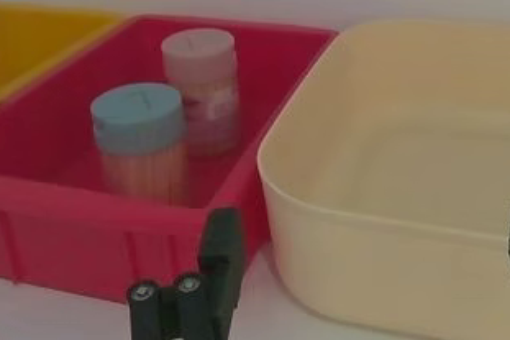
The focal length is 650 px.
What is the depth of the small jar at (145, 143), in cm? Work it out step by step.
True size: about 4.6 cm
Endpoints: (97, 146), (184, 142)
Apparent size = sqrt((184 - 97)^2 + (146 - 142)^2) = 87 px
Depth = focal length * true size / apparent size = 650 * 4.6 / 87 = 34.4 cm
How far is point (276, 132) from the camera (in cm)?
35.3
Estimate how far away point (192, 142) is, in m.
0.451
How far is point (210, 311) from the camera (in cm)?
14.1
